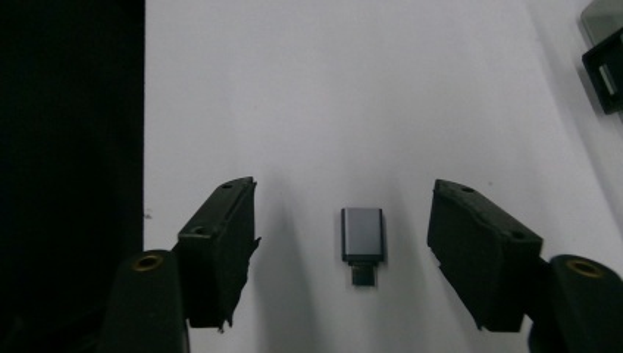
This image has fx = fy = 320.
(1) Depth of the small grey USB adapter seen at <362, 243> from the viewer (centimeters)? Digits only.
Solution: 10.8
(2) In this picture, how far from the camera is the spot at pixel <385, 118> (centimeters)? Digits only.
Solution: 12.9
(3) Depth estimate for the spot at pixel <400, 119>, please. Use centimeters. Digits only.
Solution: 12.9
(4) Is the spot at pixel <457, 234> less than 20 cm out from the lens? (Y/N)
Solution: Y.
